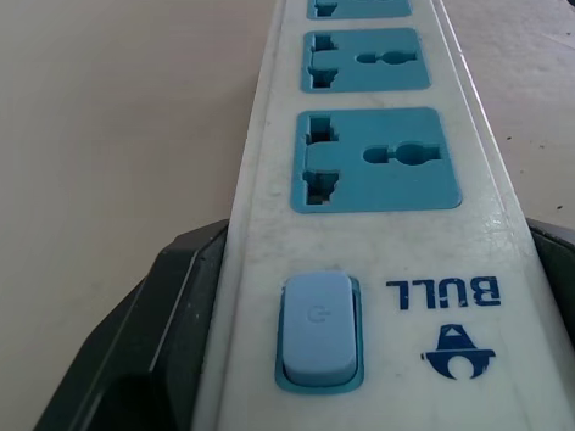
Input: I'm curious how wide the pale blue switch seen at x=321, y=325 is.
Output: approximately 11 mm
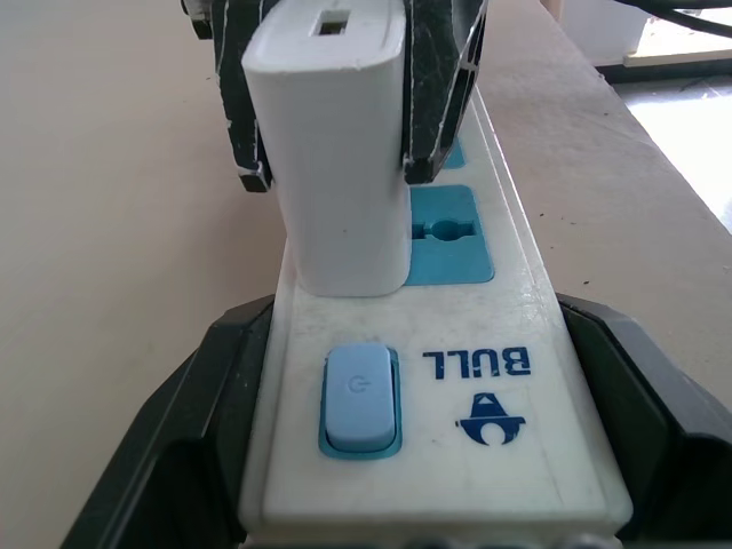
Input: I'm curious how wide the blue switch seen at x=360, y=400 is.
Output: approximately 11 mm
